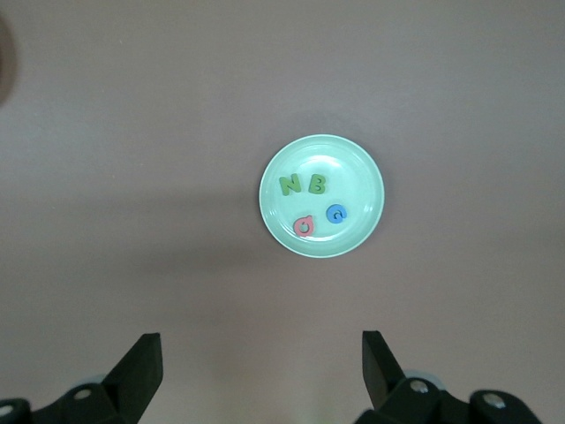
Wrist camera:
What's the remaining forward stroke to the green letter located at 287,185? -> 40.5 centimetres
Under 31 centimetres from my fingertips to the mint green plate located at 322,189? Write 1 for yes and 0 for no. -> 0
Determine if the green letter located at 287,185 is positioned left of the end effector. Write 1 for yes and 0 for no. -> 0
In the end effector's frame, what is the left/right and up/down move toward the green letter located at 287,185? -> right 1.9 centimetres; up 6.0 centimetres
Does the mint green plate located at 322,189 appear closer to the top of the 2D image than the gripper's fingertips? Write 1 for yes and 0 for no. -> 1
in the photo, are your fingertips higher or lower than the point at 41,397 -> higher
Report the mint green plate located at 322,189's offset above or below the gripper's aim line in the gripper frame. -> up 5.2 centimetres
